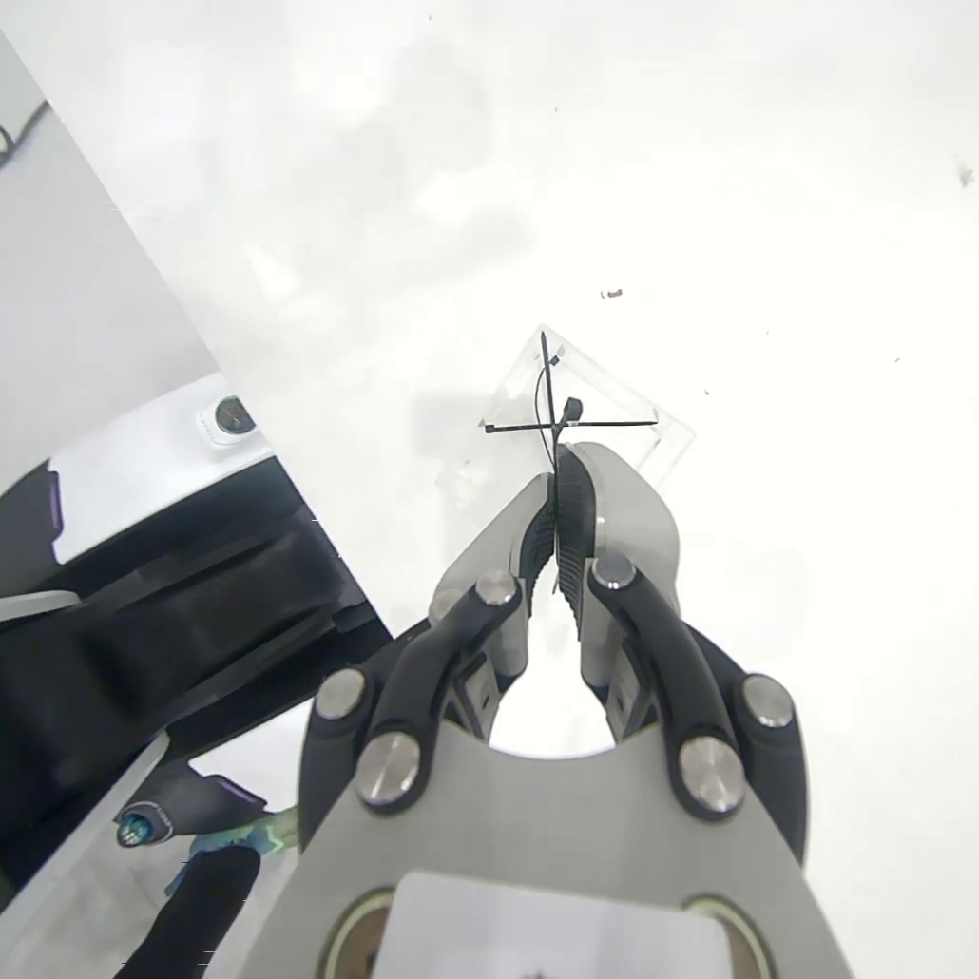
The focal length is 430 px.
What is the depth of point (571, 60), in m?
0.227
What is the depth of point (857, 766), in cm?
26.7
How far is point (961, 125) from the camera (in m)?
0.232
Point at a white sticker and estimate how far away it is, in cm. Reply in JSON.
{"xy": [460, 939], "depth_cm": 4.4}
